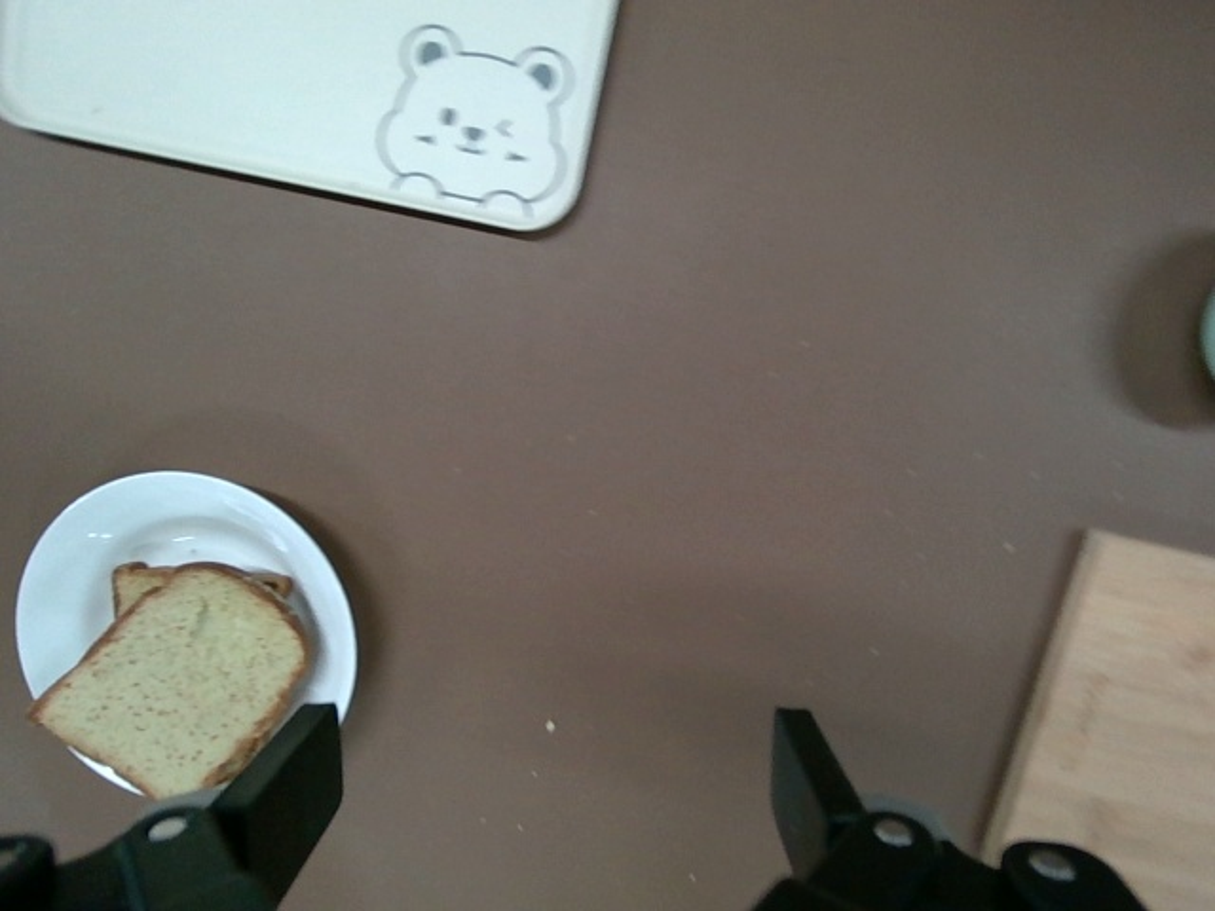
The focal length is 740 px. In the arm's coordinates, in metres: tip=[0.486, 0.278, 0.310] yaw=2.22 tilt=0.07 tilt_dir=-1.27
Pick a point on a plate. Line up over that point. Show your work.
Plate: pixel (114, 515)
Where the gripper would land: (622, 505)
Gap right in the image ≈ -0.325 m
Gap up in the image ≈ 0.000 m
Image right, in the arm's axes = (cos(yaw), sin(yaw)) = (cos(2.22), sin(2.22)) = (-0.605, 0.797)
Image up, in the arm's axes = (-sin(yaw), cos(yaw)) = (-0.797, -0.605)
Move = gap right × image right + gap up × image up = -0.325 × (-0.605, 0.797) + 0.000 × (-0.797, -0.605) = (0.197, -0.259) m
Goal = tip + move = (0.486, 0.278) + (0.197, -0.259) = (0.683, 0.019) m
Distance to move = √(0.197² + (-0.259)²) = 0.325 m
Lined up to begin with (within 0.02 m)? 0.325 ≥ 0.02, so no
